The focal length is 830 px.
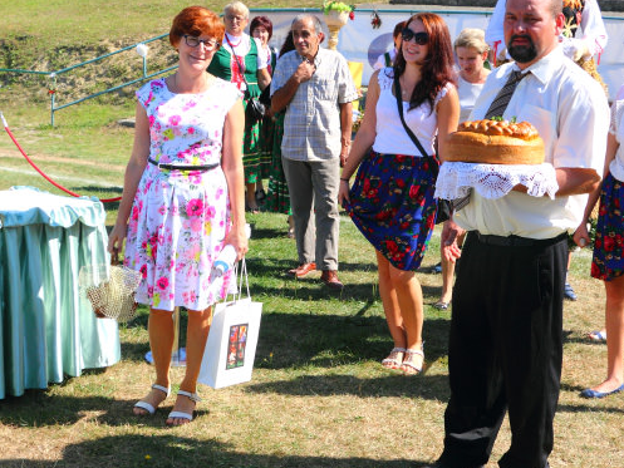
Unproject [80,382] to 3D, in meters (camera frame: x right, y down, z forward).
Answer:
(-1.25, 0.80, 4.52)

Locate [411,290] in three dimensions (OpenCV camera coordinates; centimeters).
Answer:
(57, 32, 476)

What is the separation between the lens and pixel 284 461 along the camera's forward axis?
376cm

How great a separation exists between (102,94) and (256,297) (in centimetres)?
1387

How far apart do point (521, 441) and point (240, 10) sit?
4.95 meters

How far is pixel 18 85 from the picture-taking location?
2068 cm

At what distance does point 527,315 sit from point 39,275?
239cm

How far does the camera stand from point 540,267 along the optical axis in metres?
3.13

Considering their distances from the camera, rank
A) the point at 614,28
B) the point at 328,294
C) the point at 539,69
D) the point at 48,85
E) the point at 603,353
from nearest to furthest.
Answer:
the point at 539,69
the point at 603,353
the point at 328,294
the point at 614,28
the point at 48,85

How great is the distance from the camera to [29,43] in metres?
22.4

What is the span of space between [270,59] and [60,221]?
4214mm

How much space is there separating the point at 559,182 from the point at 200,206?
5.45 ft

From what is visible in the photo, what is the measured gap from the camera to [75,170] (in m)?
11.6

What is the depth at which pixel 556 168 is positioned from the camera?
3022mm

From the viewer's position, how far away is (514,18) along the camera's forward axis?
3.01 meters

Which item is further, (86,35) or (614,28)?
(86,35)

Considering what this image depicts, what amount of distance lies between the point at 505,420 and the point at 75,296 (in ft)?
7.52

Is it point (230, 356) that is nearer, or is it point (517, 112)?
point (517, 112)

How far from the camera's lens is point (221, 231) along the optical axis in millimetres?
3962

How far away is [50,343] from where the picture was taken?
4.29 metres

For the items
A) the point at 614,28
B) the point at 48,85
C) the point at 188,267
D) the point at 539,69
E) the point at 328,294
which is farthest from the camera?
the point at 48,85

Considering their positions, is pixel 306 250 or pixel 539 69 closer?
pixel 539 69

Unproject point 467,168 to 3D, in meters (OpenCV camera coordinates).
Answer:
(0.55, -0.23, 2.92)
